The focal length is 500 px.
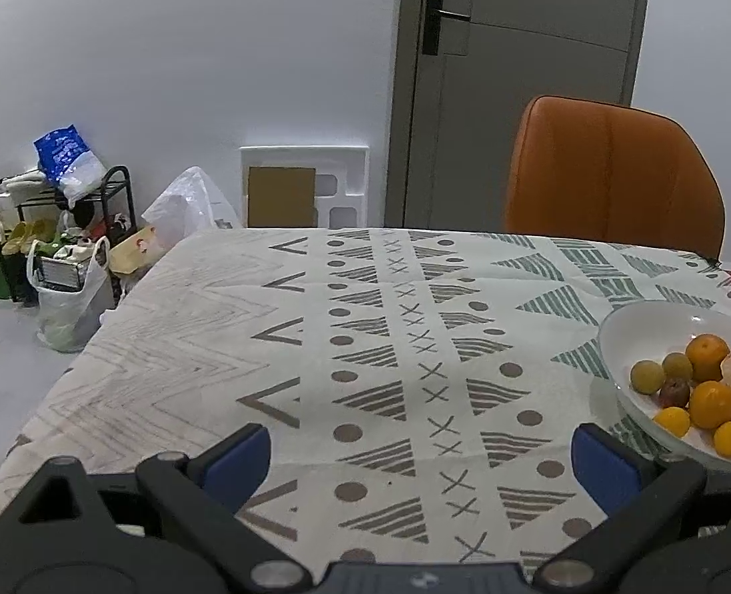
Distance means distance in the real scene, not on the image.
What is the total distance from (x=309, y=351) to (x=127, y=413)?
147mm

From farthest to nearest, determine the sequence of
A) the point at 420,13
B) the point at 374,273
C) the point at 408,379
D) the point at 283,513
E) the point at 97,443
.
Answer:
1. the point at 420,13
2. the point at 374,273
3. the point at 408,379
4. the point at 97,443
5. the point at 283,513

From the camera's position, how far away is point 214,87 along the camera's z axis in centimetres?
160.9

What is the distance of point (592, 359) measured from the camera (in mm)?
376

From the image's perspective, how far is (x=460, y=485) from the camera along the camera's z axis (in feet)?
0.910

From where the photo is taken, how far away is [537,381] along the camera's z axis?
0.354m

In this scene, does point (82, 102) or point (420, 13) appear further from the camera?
point (82, 102)

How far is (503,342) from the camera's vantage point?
0.389 m

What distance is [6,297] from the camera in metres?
1.786

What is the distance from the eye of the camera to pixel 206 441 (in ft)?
0.972

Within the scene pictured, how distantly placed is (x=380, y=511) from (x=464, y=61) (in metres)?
1.624

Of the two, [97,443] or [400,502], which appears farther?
[97,443]

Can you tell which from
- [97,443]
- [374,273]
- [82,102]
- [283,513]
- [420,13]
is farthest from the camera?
[82,102]

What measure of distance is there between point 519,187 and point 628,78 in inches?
49.76

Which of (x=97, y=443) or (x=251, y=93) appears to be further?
(x=251, y=93)

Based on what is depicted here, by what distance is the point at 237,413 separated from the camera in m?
0.317

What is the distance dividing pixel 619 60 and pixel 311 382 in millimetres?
1777

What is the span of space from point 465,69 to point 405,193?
0.505 meters

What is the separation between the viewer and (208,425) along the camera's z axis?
1.012 ft

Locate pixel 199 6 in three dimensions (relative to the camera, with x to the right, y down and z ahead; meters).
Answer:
(-0.611, -1.014, 1.461)

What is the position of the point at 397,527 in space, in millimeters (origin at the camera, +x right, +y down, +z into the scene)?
(15, 126, 251)

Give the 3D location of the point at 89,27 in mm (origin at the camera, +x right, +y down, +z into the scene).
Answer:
(-1075, -1010, 1461)

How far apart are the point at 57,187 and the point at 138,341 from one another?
5.075ft
